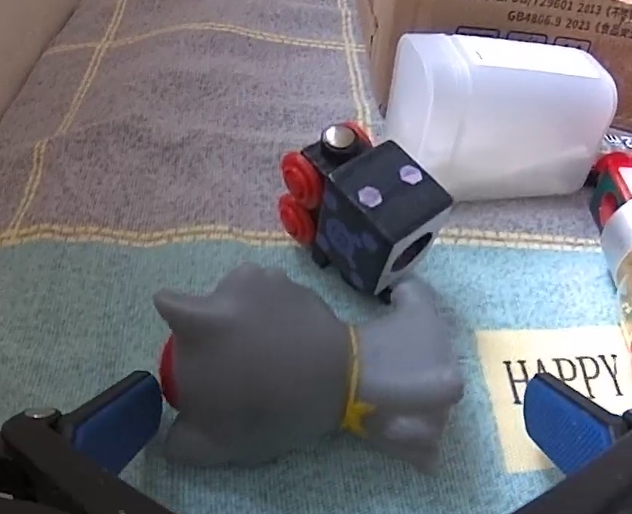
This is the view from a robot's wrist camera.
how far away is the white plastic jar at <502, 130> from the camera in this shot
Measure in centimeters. approximately 19.6 centimeters
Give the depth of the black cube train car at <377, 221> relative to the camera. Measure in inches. approximately 6.2 inches
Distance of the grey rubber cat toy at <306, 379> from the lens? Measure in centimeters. approximately 13.1 centimeters
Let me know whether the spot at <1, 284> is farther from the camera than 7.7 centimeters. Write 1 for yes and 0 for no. 1
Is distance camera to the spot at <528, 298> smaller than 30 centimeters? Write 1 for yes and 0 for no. 1
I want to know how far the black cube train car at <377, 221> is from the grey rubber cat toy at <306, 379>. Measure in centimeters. approximately 5.1 centimeters
